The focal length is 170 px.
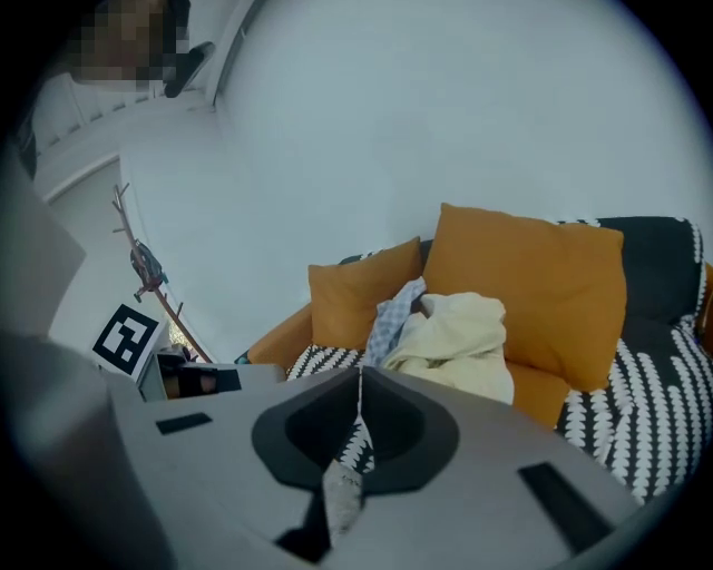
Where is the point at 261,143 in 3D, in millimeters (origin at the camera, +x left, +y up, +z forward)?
(684, 988, 861)

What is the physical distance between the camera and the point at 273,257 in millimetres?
1401

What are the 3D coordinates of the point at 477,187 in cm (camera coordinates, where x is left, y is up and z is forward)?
(-35.7, 29.7, 40.9)

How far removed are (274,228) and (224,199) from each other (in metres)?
0.550

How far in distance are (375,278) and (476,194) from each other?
42.2 centimetres

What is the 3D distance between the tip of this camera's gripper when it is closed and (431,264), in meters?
0.375

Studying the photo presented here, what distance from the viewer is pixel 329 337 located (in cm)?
65.5

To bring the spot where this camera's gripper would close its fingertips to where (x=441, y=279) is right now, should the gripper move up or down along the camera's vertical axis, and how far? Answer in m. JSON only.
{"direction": "up", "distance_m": 0.065}

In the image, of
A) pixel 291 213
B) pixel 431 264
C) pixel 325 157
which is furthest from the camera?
pixel 291 213

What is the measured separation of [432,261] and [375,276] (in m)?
0.202

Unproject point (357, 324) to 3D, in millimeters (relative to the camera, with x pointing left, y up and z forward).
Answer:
(10, -140, 589)

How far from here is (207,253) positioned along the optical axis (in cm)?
105.1

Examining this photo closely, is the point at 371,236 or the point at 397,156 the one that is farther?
the point at 371,236

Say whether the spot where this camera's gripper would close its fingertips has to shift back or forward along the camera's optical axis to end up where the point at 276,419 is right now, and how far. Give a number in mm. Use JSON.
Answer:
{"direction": "back", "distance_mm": 56}

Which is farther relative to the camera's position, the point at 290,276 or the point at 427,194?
the point at 290,276

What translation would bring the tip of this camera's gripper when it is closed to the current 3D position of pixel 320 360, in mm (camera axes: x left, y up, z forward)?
(148, -242, 513)

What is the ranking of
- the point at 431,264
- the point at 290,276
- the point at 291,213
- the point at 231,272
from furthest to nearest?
the point at 290,276 → the point at 231,272 → the point at 291,213 → the point at 431,264

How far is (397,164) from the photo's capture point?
1.713 ft

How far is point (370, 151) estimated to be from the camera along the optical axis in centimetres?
55.1

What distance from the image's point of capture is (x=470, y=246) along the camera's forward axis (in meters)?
0.347

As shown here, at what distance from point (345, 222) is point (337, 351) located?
1.956 feet

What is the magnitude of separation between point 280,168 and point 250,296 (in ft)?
3.317

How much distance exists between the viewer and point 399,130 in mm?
450

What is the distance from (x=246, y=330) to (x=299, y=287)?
0.583m

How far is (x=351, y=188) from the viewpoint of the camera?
686 millimetres

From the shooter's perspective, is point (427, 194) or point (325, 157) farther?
point (325, 157)

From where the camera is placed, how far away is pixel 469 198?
440 mm
